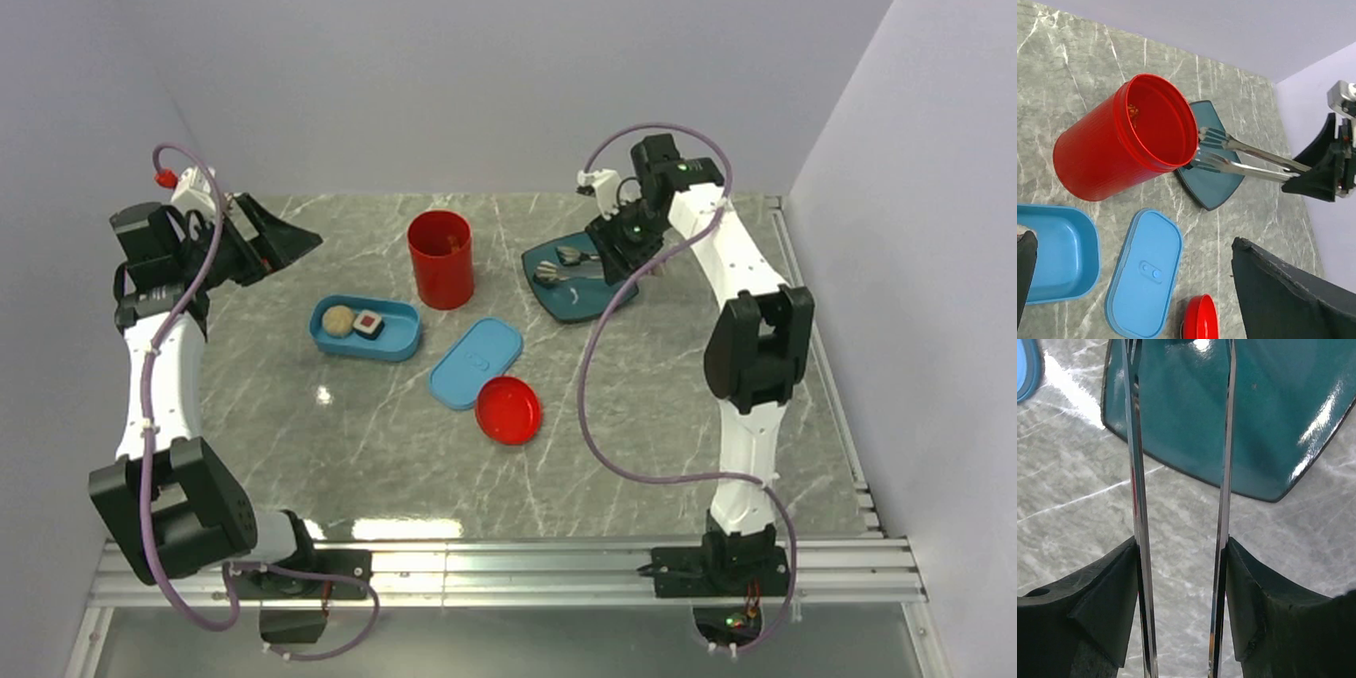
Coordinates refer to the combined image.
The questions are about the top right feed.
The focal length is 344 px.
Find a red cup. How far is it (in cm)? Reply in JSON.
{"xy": [1122, 139], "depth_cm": 34.2}
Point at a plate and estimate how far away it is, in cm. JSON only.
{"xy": [1214, 185], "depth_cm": 63.1}
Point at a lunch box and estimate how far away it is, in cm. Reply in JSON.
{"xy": [1069, 253], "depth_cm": 41.6}
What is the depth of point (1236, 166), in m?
0.53
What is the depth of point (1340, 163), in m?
0.47
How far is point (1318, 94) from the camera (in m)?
0.91
